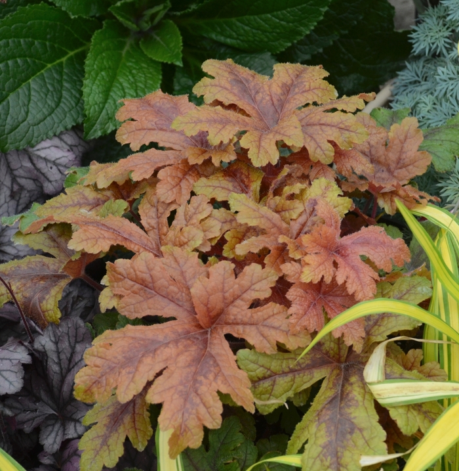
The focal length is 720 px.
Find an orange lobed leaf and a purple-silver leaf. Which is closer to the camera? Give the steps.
Orange lobed leaf: at (183, 339), depth: about 37.8 cm
Purple-silver leaf: at (54, 385), depth: about 43.9 cm
Comparison: 37.8 < 43.9
Closer: orange lobed leaf
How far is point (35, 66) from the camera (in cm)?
57.8
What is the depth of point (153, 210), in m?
0.438
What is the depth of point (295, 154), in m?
0.453
